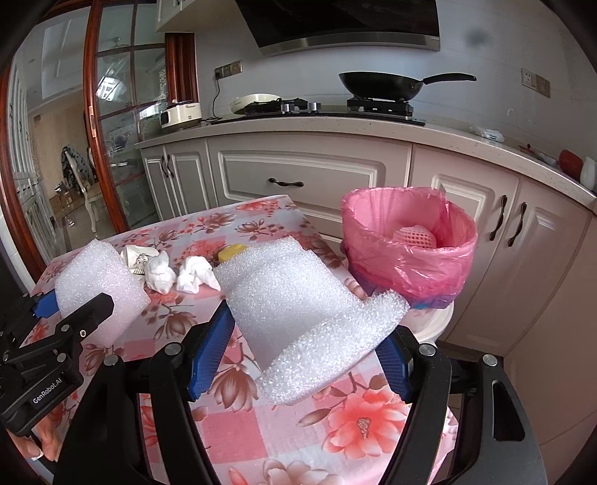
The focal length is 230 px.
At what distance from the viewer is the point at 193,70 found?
1.22 m

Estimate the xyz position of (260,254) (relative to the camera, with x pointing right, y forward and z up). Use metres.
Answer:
(-0.022, 0.124, -0.004)

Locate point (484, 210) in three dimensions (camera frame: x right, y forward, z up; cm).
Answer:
(45.9, 43.1, 8.8)

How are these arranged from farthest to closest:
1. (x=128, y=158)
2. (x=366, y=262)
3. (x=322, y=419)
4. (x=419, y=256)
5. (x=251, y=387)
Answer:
(x=128, y=158)
(x=366, y=262)
(x=419, y=256)
(x=251, y=387)
(x=322, y=419)

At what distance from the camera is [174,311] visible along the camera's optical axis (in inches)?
11.04

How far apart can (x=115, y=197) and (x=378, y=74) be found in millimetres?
1615

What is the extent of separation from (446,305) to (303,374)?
33.4 centimetres

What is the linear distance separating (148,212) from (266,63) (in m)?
1.37

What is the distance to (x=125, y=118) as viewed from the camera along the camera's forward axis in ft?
3.47

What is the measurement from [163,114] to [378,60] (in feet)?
4.16

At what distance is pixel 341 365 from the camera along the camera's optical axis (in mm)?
71

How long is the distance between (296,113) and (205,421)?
73.5cm

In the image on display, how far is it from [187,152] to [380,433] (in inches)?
43.25

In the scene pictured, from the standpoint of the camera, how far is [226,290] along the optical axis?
113 millimetres

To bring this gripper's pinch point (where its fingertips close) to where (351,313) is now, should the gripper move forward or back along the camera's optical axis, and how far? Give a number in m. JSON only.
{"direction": "back", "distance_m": 0.047}

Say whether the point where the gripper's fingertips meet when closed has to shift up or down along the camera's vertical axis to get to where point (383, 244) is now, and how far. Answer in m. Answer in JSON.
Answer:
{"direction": "up", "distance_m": 0.038}

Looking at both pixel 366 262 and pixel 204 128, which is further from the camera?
pixel 204 128

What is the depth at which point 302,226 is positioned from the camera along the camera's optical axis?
45.5 centimetres

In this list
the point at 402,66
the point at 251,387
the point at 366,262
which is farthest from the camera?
the point at 402,66

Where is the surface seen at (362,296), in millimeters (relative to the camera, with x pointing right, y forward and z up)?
(83, 296, -67)

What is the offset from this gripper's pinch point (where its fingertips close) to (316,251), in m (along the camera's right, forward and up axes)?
(0.027, 0.257, 0.028)

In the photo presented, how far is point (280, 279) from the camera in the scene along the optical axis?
107mm

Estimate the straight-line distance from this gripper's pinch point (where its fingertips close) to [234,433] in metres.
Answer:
0.15

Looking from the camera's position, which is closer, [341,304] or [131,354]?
[341,304]

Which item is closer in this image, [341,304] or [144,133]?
[341,304]

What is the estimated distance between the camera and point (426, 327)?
1.241ft

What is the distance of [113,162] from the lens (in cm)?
110.6
